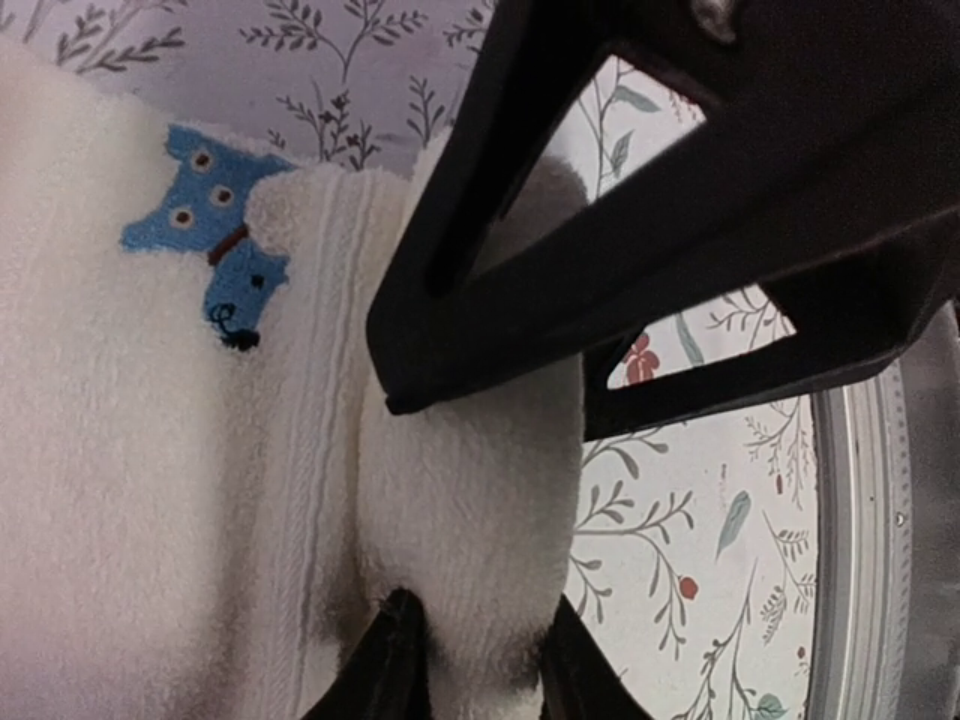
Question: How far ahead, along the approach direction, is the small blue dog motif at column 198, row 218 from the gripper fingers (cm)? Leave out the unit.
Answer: 3.4

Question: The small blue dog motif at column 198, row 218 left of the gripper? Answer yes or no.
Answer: Yes.

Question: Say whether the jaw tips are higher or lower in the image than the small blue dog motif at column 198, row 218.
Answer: Lower.

